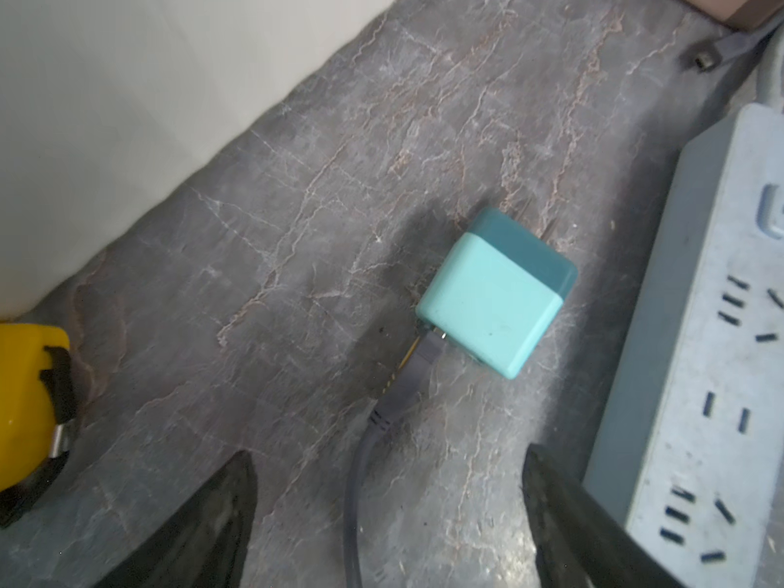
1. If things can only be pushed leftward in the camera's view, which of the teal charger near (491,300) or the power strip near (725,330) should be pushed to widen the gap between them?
The teal charger
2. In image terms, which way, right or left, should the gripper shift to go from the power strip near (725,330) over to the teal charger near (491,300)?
Left
